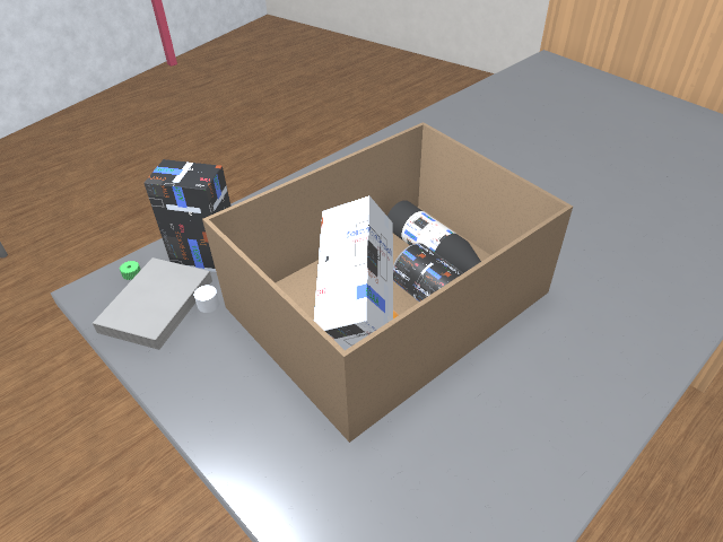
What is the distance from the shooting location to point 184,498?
5.079 ft

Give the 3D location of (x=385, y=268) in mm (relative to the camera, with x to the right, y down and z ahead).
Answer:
(32, -4, 763)

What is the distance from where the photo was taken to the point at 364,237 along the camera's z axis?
74.0 cm

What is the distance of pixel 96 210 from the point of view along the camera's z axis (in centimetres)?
245.7

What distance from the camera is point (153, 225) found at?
7.813 ft

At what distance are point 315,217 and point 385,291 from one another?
0.712 ft

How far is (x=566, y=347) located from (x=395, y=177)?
0.39 meters

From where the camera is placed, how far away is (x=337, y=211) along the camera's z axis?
0.79 meters

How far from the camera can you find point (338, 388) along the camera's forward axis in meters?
0.66

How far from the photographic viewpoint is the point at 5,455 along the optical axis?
65.21 inches

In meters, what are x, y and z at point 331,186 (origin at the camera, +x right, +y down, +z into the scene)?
(-0.045, -0.128, 0.888)

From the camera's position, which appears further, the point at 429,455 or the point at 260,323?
the point at 260,323

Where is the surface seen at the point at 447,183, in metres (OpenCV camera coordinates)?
(0.145, -0.147, 0.964)

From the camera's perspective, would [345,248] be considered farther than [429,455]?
Yes

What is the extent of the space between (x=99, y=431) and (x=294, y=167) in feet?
4.64

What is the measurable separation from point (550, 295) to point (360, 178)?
352 millimetres

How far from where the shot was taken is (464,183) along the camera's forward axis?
0.93 meters

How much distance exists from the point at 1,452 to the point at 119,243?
883 millimetres

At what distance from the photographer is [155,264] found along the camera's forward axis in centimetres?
92.9

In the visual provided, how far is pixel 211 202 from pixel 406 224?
304mm
